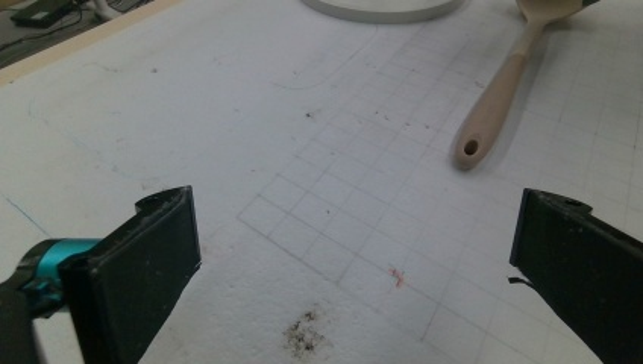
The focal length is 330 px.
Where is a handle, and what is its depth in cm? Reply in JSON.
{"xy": [483, 123], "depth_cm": 22.2}
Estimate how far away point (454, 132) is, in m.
0.239
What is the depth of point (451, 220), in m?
0.194
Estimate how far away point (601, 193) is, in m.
0.204
